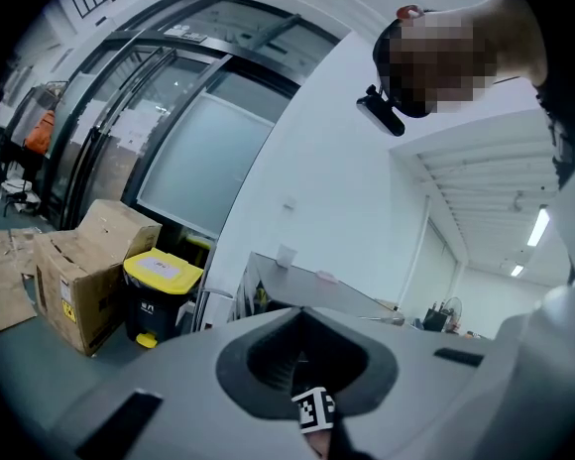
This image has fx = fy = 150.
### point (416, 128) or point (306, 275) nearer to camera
Point (306, 275).

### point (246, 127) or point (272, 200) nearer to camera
Point (272, 200).

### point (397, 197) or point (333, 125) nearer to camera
Point (333, 125).

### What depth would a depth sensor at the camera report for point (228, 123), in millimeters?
1233 millimeters.

